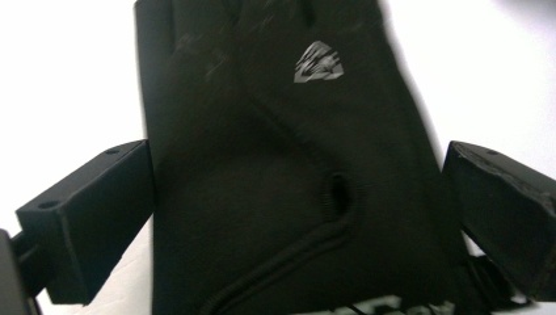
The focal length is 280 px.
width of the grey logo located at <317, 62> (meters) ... 0.017
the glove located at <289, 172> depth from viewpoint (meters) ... 0.091
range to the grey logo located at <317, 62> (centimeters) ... 10.9
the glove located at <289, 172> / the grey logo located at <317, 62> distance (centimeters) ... 4.7
